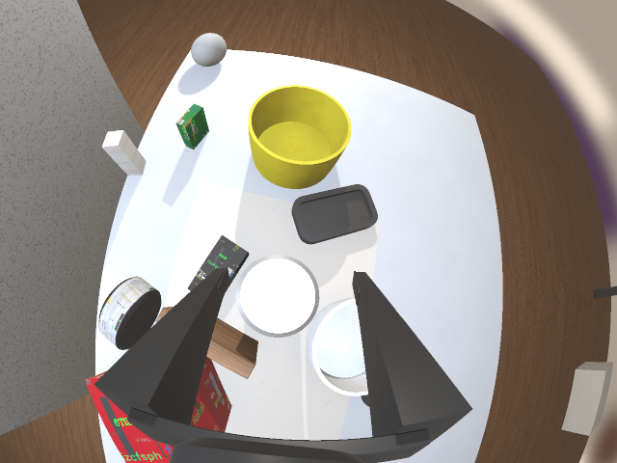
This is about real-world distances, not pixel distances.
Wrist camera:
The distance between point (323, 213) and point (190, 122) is 21.7 cm.
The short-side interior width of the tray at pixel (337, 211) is 4.7 cm.
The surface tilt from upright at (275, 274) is 90 deg.
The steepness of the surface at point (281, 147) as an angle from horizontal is 0 deg.
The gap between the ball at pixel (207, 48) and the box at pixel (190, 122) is 13.3 cm.
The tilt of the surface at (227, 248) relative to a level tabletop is 0 deg.
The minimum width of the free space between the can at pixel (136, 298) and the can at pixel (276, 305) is 10.0 cm.
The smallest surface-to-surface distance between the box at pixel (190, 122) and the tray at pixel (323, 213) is 17.1 cm.
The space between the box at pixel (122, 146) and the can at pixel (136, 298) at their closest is 15.5 cm.
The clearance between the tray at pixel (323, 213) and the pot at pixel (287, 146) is 1.5 cm.
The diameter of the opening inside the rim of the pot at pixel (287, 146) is 12.1 cm.
